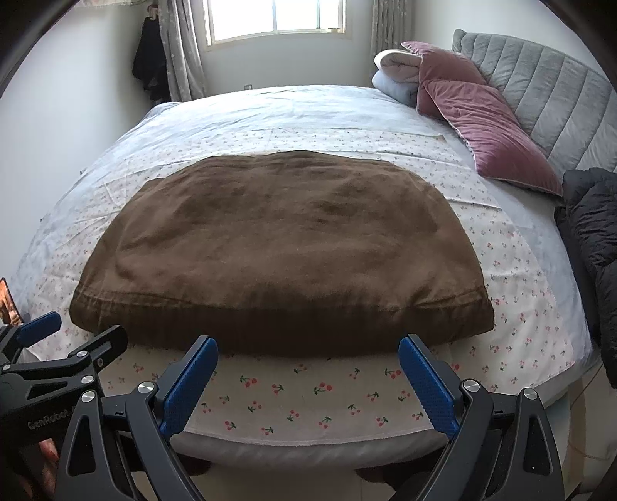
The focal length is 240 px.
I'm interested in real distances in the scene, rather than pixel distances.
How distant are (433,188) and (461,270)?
0.191 metres

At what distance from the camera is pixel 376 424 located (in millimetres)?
211

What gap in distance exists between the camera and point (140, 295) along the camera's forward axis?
23.9 centimetres

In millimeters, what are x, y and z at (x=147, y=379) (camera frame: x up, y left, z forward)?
(-142, 208, 234)

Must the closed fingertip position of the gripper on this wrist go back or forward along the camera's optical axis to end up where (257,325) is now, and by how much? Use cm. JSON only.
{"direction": "forward", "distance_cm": 10.5}

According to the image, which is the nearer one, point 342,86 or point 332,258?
point 332,258

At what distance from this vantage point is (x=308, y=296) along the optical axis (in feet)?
0.772

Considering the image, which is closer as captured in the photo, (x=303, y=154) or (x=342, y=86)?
(x=303, y=154)

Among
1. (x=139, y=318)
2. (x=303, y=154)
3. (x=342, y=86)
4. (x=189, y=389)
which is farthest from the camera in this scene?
(x=342, y=86)

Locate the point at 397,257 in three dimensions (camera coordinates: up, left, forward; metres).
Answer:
(0.015, -0.108, 0.273)

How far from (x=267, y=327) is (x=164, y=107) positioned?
171.2 cm

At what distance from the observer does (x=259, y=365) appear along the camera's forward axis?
0.835 feet

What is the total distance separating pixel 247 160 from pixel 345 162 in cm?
18.4

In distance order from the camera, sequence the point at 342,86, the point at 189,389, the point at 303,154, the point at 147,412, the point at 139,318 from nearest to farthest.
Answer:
the point at 147,412 → the point at 189,389 → the point at 139,318 → the point at 303,154 → the point at 342,86

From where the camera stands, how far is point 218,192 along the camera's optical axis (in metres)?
0.358

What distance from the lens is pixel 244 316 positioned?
0.232 meters

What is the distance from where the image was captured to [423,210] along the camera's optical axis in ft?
1.063

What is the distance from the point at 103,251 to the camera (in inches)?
11.42

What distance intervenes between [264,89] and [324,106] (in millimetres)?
634

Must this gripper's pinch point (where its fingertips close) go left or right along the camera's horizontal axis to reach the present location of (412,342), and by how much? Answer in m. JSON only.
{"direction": "right", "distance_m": 0.053}

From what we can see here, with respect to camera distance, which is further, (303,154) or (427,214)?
(303,154)

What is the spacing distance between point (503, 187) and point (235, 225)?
0.732m

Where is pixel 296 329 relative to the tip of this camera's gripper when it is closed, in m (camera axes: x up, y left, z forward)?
(-0.023, 0.012, 0.106)

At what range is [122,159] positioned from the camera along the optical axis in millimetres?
681

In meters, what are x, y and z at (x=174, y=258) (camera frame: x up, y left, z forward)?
(0.014, 0.175, 0.278)

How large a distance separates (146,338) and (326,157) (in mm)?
412

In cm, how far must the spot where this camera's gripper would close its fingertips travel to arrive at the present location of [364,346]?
13.6
